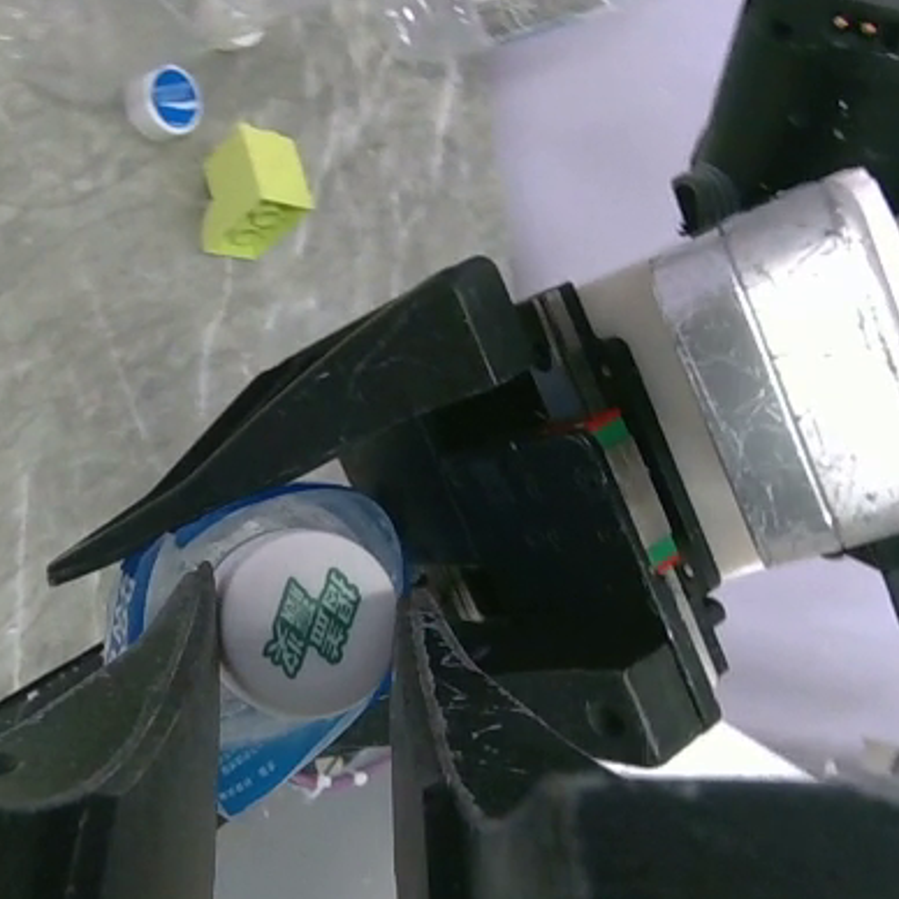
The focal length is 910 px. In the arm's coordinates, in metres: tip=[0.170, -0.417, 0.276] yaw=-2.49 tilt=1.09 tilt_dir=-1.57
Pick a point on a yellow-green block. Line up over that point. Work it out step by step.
Yellow-green block: pixel (253, 181)
Spot straight below the gripper: (322, 600)
Gap right in the image: about 0.175 m, ignoring height (the point only appears left of the landing spot because of the viewpoint)
Gap up in the image: about 0.129 m
Image right, in the arm's axes = (cos(yaw), sin(yaw)) = (cos(-2.49), sin(-2.49)) = (-0.795, -0.606)
Image up, in the arm's axes = (-sin(yaw), cos(yaw)) = (0.606, -0.795)
Move = gap right * image right + gap up * image up = 0.175 * (-0.795, -0.606) + 0.129 * (0.606, -0.795) = (-0.061, -0.209) m
New position = tip + move = (0.170, -0.417) + (-0.061, -0.209) = (0.109, -0.626) m
Distance to move = sqrt((-0.061)^2 + (-0.209)^2) = 0.218 m
Already lined up (within 0.02 m)? 0.218 >= 0.02, so no
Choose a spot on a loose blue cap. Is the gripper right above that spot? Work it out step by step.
Loose blue cap: pixel (163, 100)
Spot straight below the gripper: (322, 600)
Gap right in the image: about 0.145 m, ignoring height (the point only appears left of the landing spot because of the viewpoint)
Gap up in the image: about 0.161 m
Image right, in the arm's axes = (cos(yaw), sin(yaw)) = (cos(-2.49), sin(-2.49)) = (-0.795, -0.606)
Image up, in the arm's axes = (-sin(yaw), cos(yaw)) = (0.606, -0.795)
Move = gap right * image right + gap up * image up = 0.145 * (-0.795, -0.606) + 0.161 * (0.606, -0.795) = (-0.018, -0.216) m
New position = tip + move = (0.170, -0.417) + (-0.018, -0.216) = (0.152, -0.633) m
Distance to move = sqrt((-0.018)^2 + (-0.216)^2) = 0.217 m
Lined up (within 0.02 m)? 0.217 >= 0.02, so no
